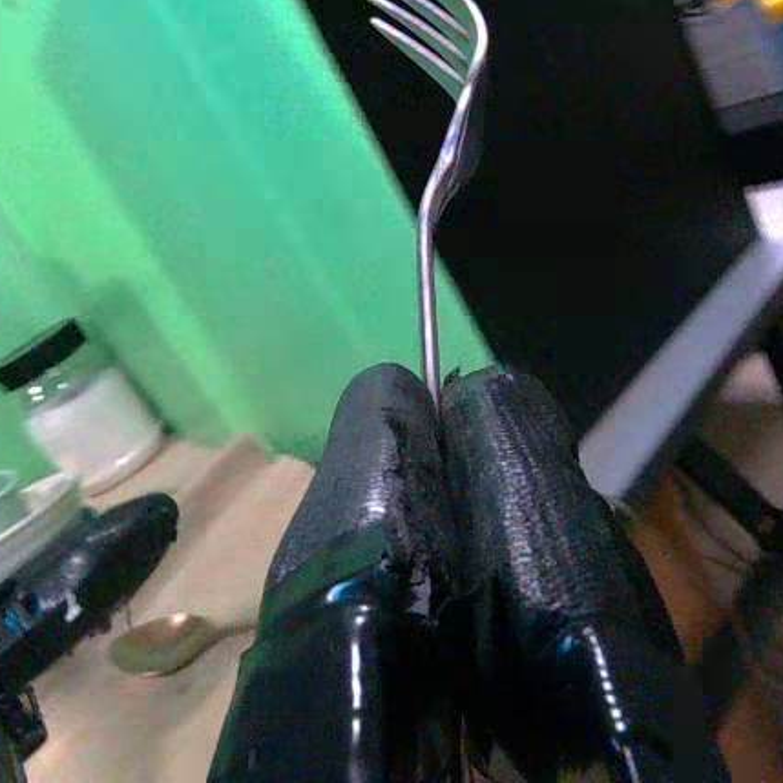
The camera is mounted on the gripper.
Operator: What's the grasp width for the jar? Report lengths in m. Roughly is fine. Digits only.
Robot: 0.10
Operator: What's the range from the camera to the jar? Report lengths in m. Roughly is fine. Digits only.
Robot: 0.67
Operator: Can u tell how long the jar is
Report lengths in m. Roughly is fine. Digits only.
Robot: 0.15
